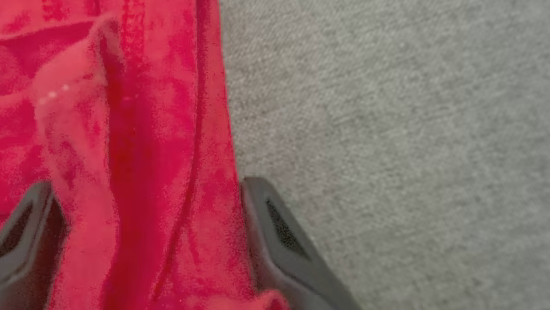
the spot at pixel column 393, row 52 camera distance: 113 millimeters
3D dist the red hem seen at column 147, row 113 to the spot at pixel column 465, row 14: 71 millimeters
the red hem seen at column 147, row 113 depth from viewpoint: 103 millimeters
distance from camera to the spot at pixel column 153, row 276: 89 millimeters
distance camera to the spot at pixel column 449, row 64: 111 millimeters
